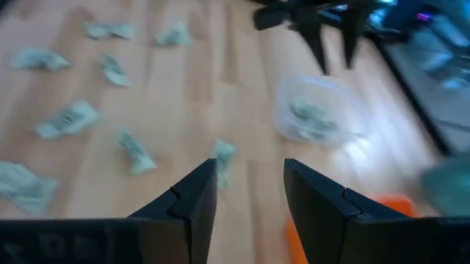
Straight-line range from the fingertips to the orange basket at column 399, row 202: twenty-five centimetres.
